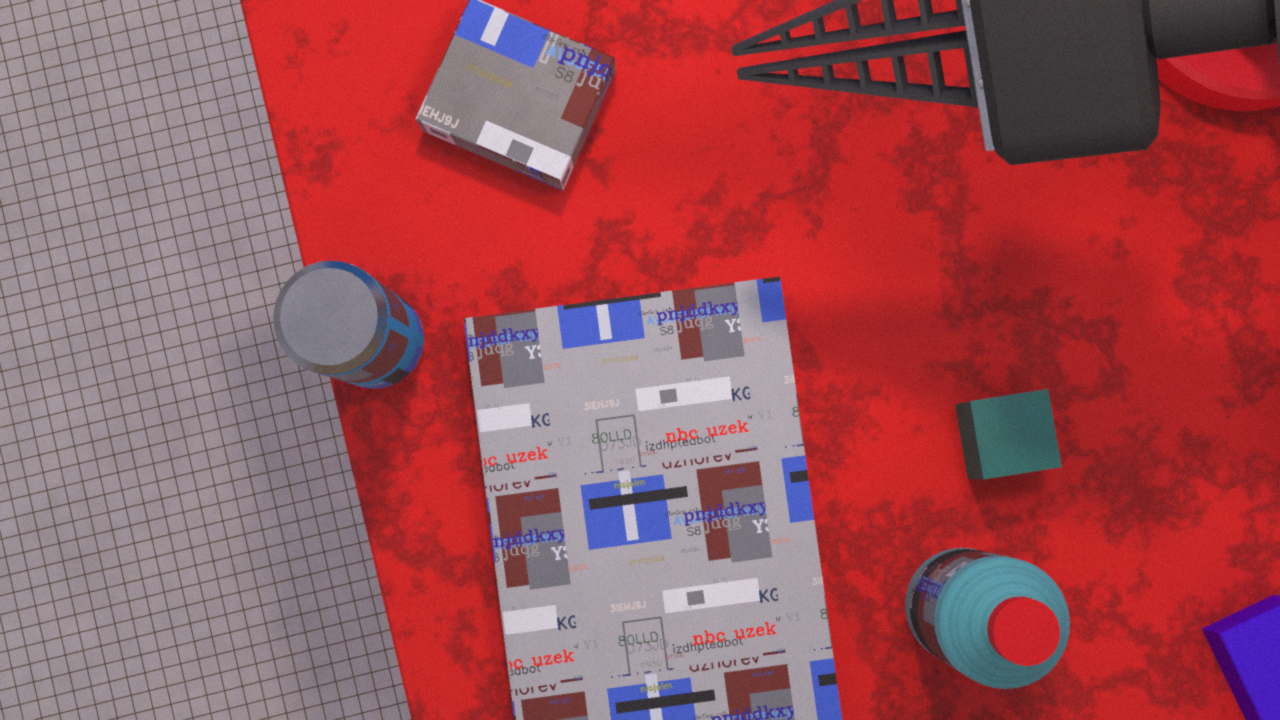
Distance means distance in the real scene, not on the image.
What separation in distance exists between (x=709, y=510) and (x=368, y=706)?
0.754 metres

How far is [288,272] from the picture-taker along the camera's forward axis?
1529 mm

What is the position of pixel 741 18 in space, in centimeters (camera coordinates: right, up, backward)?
(5.6, 18.8, -88.9)

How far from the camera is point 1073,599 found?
34.11 inches

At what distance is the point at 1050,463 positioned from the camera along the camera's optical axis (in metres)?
0.831

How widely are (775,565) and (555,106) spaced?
26.9cm

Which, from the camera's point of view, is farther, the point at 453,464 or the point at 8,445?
the point at 8,445

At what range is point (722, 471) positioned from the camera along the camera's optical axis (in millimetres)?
850

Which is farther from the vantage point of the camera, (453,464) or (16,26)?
(16,26)

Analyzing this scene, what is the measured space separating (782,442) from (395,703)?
769 mm

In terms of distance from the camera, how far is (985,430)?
832mm

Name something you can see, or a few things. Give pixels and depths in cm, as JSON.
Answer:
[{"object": "can", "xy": [347, 326], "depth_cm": 74.2}, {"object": "bottle", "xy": [988, 616], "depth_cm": 74.1}]

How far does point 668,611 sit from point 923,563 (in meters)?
0.141

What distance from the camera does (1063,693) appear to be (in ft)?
2.832

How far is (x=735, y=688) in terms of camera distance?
84.2cm

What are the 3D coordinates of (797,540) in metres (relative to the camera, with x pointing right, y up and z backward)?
(0.083, -0.095, -0.847)

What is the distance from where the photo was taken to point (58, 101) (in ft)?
5.055
